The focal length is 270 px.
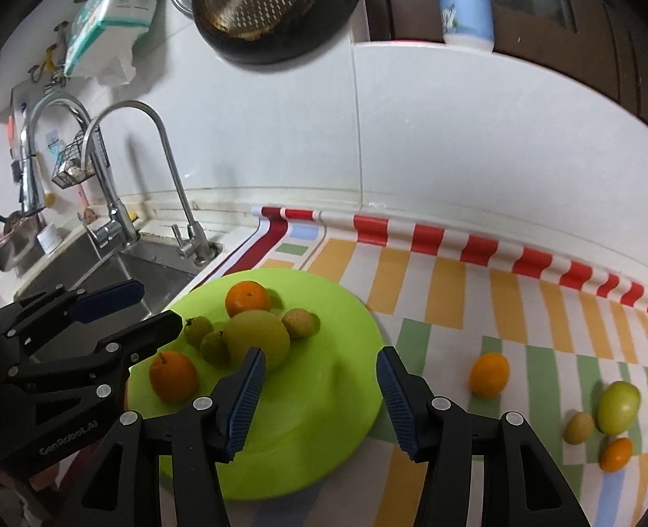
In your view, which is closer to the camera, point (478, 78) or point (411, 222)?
point (478, 78)

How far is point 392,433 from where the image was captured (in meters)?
0.15

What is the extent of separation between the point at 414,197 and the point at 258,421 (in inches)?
11.21

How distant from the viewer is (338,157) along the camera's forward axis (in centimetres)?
31.0

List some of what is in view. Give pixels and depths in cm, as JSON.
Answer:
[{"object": "glossy round green plate", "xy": [339, 398], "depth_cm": 16.7}]

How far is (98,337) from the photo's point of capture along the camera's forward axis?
269mm

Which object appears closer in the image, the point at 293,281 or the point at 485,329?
the point at 485,329

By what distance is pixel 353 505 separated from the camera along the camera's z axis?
11.2 centimetres

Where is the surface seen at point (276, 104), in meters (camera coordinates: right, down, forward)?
(-0.059, -0.204, 0.292)

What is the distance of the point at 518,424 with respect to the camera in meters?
0.05

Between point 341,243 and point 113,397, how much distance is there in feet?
1.00

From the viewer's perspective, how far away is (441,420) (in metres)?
0.06

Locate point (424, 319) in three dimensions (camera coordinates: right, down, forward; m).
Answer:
(0.094, 0.051, 0.231)

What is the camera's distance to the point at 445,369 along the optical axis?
186mm

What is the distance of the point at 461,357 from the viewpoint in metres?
0.19

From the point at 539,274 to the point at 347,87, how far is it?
0.32 metres

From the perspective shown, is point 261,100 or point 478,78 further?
point 261,100

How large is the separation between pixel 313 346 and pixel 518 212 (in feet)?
0.90
